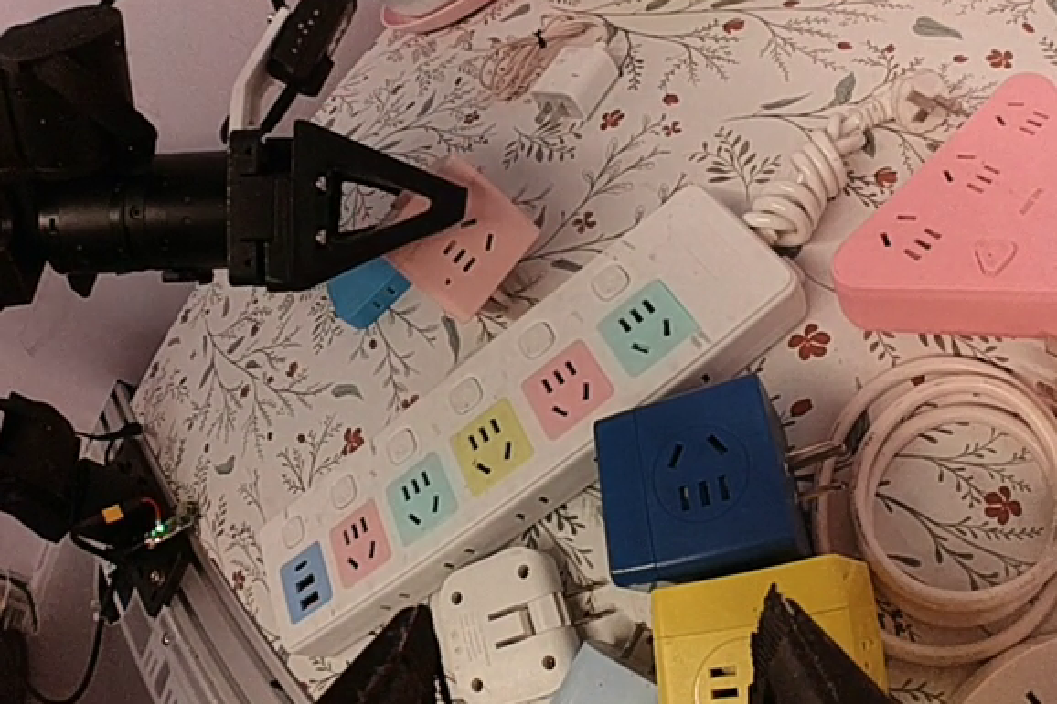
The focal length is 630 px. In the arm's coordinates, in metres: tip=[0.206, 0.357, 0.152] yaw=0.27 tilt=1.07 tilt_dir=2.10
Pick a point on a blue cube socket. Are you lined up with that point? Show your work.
Blue cube socket: at (701, 503)
Spot straight below the gripper: (721, 644)
Gap right in the image ≈ -0.004 m
Gap up in the image ≈ 0.043 m
Image right, in the arm's axes = (cos(yaw), sin(yaw)) = (cos(0.27), sin(0.27)) = (0.964, 0.267)
Image up, in the arm's axes = (-sin(yaw), cos(yaw)) = (-0.267, 0.964)
Move = gap right × image right + gap up × image up = -0.004 × (0.964, 0.267) + 0.043 × (-0.267, 0.964) = (-0.015, 0.040) m
Goal = tip + move = (0.206, 0.357) + (-0.015, 0.040) = (0.191, 0.397) m
Distance to move = √((-0.015)² + 0.040²) = 0.043 m
Lined up (within 0.02 m)? 0.043 ≥ 0.02, so no
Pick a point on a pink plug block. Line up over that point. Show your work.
Pink plug block: at (461, 264)
Spot straight below the gripper: (721, 644)
Gap right in the image ≈ -0.105 m
Gap up in the image ≈ 0.170 m
Image right, in the arm's axes = (cos(yaw), sin(yaw)) = (cos(0.27), sin(0.27)) = (0.964, 0.267)
Image up, in the arm's axes = (-sin(yaw), cos(yaw)) = (-0.267, 0.964)
Move = gap right × image right + gap up × image up = -0.105 × (0.964, 0.267) + 0.170 × (-0.267, 0.964) = (-0.147, 0.136) m
Goal = tip + move = (0.206, 0.357) + (-0.147, 0.136) = (0.059, 0.493) m
Distance to move = √((-0.147)² + 0.136²) = 0.200 m
Lined up before moving (within 0.02 m)? 0.200 ≥ 0.02, so no
